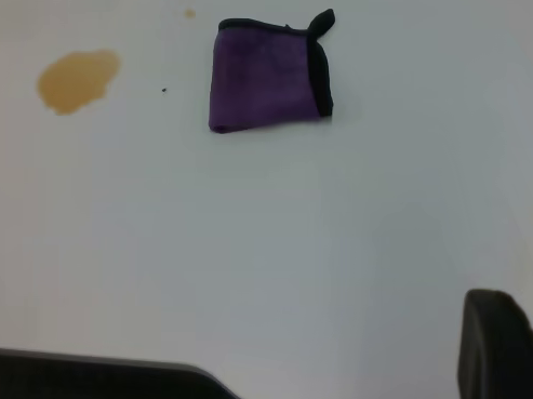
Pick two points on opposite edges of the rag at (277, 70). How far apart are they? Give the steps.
Actual span: about 10.4 cm
Endpoints: (212, 77), (328, 66)
Span in pixels = sqrt((328 - 212)^2 + (77 - 66)^2) = 117 px
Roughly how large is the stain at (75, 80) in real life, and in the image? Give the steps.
Actual span: about 7.7 cm
Endpoints: (41, 98), (119, 57)
Span in pixels = sqrt((119 - 41)^2 + (98 - 57)^2) = 88 px
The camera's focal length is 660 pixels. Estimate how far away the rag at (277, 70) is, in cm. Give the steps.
Distance from the camera = focal length * actual span / span in pixels = 660 * 10.4 / 117 = 58.7 cm
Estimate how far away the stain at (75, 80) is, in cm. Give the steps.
Distance from the camera = focal length * actual span / span in pixels = 660 * 7.7 / 88 = 57.8 cm
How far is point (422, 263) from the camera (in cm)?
49.8
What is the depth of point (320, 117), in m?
0.566
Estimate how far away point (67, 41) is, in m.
0.623
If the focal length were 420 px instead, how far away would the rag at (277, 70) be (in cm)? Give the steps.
Distance from the camera = focal length * actual span / span in pixels = 420 * 10.4 / 117 = 37.3 cm
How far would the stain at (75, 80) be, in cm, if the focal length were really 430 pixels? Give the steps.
Distance from the camera = focal length * actual span / span in pixels = 430 * 7.7 / 88 = 37.6 cm
